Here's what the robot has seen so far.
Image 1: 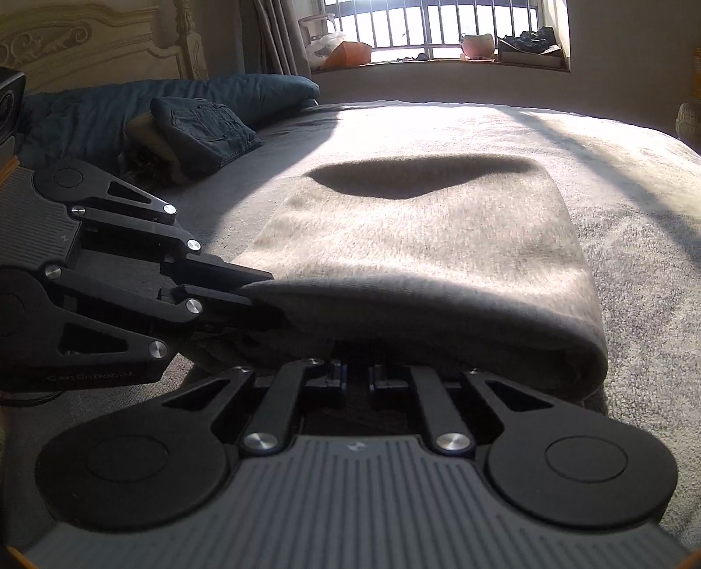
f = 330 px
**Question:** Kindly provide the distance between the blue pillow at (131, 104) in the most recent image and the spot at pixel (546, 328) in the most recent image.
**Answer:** 0.965 metres

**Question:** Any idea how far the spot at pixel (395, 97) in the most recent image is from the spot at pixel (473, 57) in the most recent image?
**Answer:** 0.631 metres

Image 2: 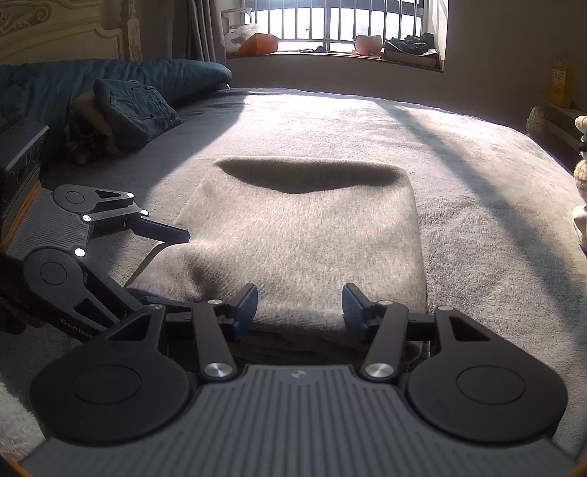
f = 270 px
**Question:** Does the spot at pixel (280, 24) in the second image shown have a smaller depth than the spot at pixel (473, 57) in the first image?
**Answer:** no

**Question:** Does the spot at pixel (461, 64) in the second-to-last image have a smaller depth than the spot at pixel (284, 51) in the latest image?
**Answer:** yes

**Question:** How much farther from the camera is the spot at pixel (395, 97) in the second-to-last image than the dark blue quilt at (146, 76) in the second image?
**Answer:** 0.848 metres

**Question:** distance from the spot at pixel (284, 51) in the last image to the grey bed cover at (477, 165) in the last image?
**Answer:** 1.826 metres

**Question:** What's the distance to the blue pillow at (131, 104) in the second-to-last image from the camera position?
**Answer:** 0.629 metres

